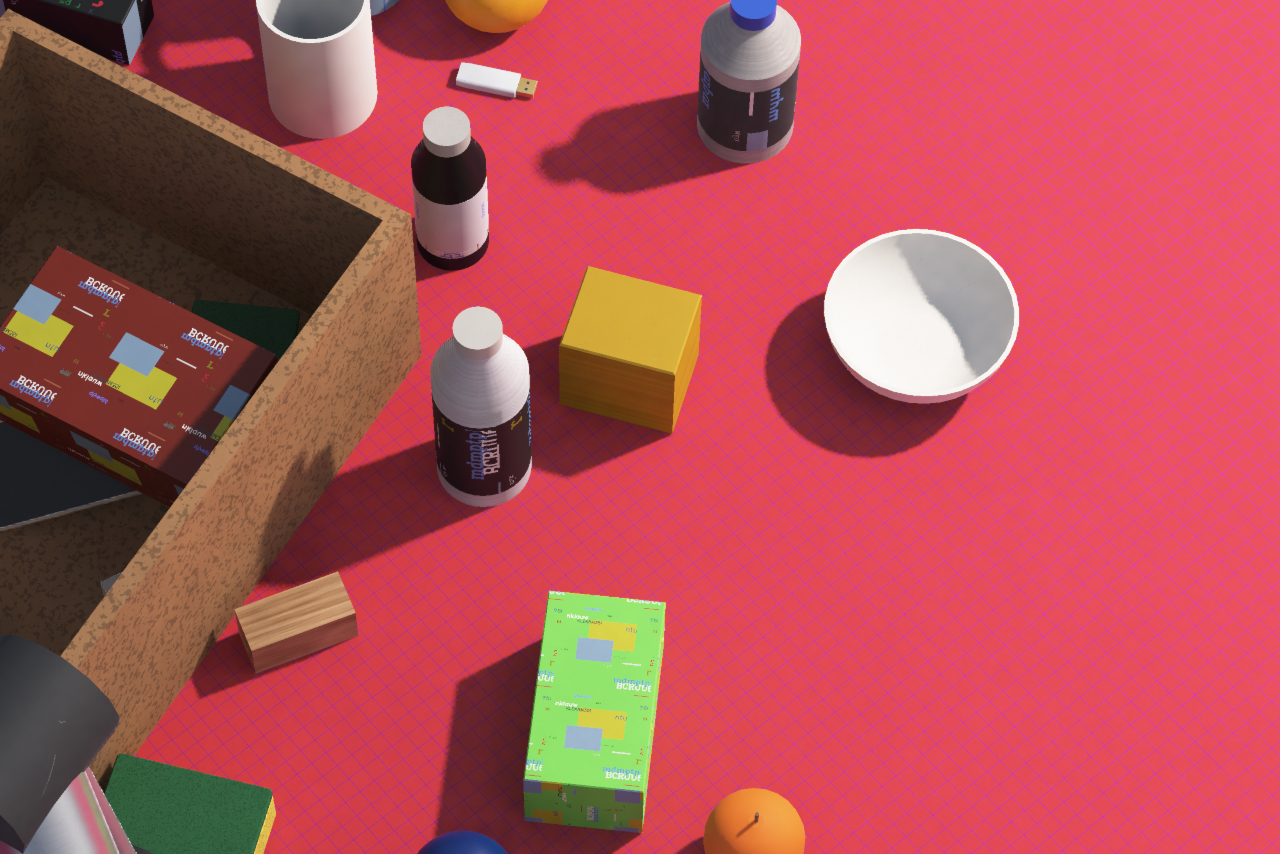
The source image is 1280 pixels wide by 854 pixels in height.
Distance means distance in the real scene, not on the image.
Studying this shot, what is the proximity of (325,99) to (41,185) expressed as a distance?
20.0 centimetres

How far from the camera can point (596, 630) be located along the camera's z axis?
2202 millimetres

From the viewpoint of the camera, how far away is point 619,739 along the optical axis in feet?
7.110

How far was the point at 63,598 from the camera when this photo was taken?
89.52 inches

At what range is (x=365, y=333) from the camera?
7.370 feet

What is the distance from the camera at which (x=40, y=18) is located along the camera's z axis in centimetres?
246.2

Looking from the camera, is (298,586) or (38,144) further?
(38,144)

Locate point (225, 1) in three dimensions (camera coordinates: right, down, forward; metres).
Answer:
(-0.286, -0.294, 2.504)

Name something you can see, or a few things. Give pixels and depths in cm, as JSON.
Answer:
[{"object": "box", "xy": [122, 376], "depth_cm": 222.6}]

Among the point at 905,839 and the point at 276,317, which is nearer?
the point at 905,839

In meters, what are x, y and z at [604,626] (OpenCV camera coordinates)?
(-0.022, 0.121, 2.204)

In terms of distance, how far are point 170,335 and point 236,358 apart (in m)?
0.045

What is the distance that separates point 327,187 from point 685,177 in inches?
12.08

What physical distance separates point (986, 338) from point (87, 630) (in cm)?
63.7

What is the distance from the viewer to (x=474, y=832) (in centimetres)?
215.1

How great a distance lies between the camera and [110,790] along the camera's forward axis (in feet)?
7.138

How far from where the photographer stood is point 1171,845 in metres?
2.206
